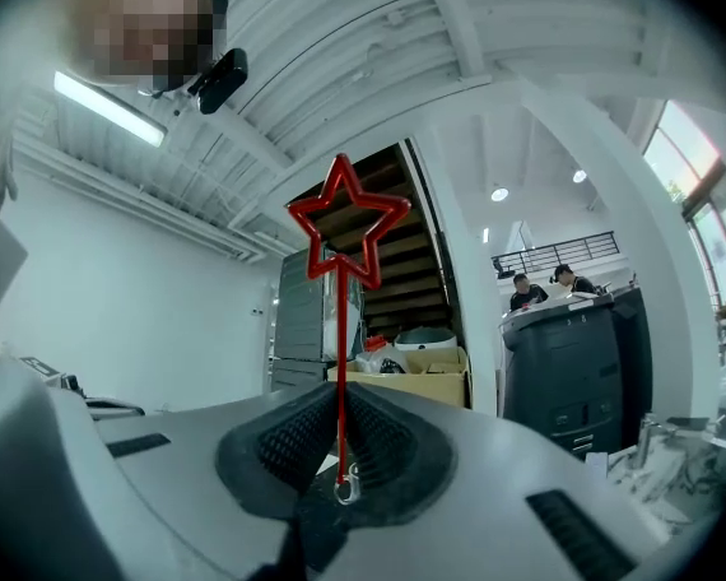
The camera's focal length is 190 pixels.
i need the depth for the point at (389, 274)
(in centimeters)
It's roughly 231.4 cm from the lens.

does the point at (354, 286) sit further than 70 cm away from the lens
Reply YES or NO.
YES

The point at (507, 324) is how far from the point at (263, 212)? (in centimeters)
Approximately 235.1 cm.

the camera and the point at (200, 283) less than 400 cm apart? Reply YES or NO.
YES

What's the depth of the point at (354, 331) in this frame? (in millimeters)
1424 mm, roughly.

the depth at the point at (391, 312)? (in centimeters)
The point at (391, 312) sits about 289.4 cm away.

